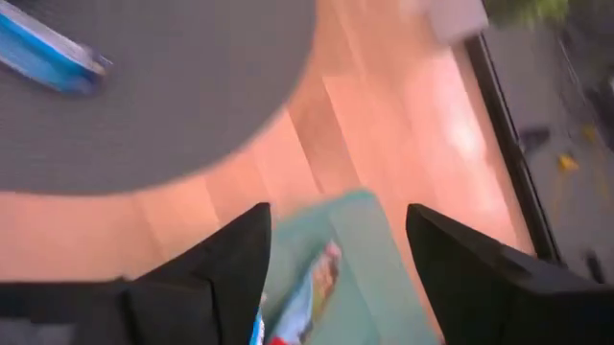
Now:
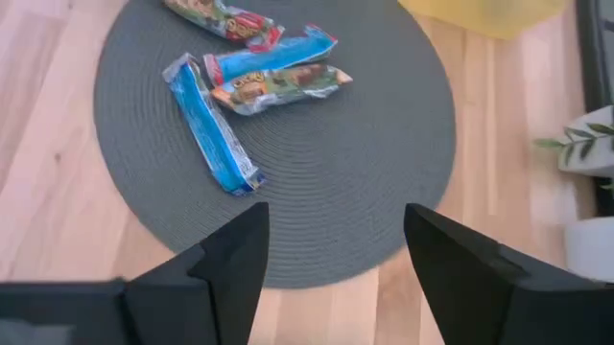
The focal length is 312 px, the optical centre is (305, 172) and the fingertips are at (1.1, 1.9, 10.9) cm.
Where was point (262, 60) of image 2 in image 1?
out of view
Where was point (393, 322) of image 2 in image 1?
[322, 153]
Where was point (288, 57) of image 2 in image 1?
out of view
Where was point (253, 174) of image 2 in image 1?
[86, 54]
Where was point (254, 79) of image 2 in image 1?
out of view
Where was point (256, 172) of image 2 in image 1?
[89, 51]
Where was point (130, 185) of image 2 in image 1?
out of view
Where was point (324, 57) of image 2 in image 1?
out of view
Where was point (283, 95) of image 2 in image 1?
out of view
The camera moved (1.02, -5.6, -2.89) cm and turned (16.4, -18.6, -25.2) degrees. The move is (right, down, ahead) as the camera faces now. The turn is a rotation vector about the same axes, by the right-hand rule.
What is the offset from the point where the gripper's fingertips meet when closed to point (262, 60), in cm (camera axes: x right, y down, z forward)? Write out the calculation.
Same point in image 1: out of view, so can't triangulate
Estimated depth ≈ 29.9 cm
Right of the camera = (x - centre x) * depth / focal length = (262 - 305) * 29.9 / 312 = -4.1 cm
Down from the camera = (y - centre y) * depth / focal length = (60 - 172) * 29.9 / 312 = -10.7 cm
Offset = (right, down, depth) - fingertips = (-4.1, -10.7, 29.9) - (1.1, 1.9, 10.9) = (-5.2, -12.6, 19.0) cm
If I closed now, would that point be between the fingertips? no
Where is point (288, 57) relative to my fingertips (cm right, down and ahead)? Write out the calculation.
Same point in image 1: out of view, so can't triangulate
Estimated depth ≈ 30.6 cm
Right of the camera = (x - centre x) * depth / focal length = (288 - 305) * 30.6 / 312 = -1.7 cm
Down from the camera = (y - centre y) * depth / focal length = (57 - 172) * 30.6 / 312 = -11.3 cm
Offset = (right, down, depth) - fingertips = (-1.7, -11.3, 30.6) - (1.1, 1.9, 10.9) = (-2.8, -13.2, 19.7) cm
If I closed now, would that point be between the fingertips? no
